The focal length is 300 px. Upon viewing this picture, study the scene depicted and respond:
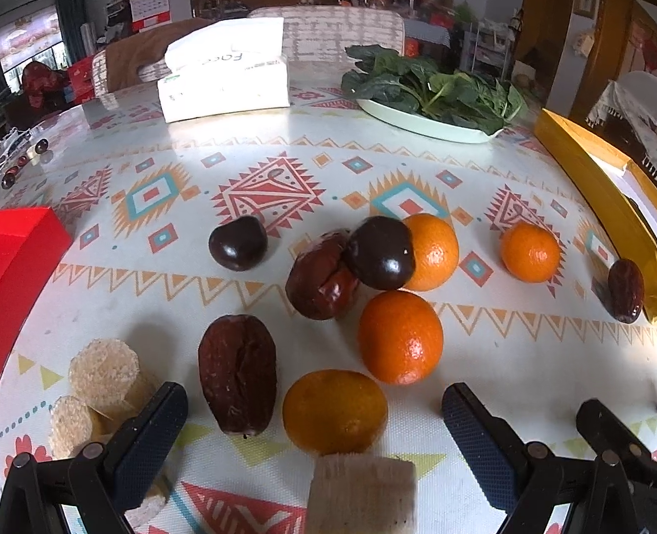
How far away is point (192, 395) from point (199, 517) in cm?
5.1

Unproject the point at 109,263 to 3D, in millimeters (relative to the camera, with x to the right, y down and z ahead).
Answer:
(-132, -6, 148)

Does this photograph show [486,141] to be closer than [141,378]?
No

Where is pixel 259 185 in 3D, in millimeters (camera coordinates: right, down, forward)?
(-45, -55, 194)

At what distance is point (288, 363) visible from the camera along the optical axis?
11.7cm

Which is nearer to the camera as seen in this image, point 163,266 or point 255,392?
point 255,392

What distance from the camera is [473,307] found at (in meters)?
0.14

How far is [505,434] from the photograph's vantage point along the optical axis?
0.217 feet

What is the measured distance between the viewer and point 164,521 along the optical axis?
7.0cm

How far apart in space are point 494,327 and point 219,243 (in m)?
0.14

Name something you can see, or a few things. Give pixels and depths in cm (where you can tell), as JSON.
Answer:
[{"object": "tissue box", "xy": [224, 78], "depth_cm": 24.6}, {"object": "glossy table", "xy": [239, 134], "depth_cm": 24.6}, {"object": "window", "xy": [31, 41]}]

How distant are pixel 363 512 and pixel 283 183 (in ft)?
0.60

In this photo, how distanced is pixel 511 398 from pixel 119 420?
6.48 inches

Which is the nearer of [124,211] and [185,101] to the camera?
[124,211]

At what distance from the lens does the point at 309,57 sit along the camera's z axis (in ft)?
2.08

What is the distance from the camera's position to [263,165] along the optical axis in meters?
0.21

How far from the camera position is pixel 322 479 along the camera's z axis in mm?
66

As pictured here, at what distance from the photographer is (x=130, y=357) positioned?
0.09 m
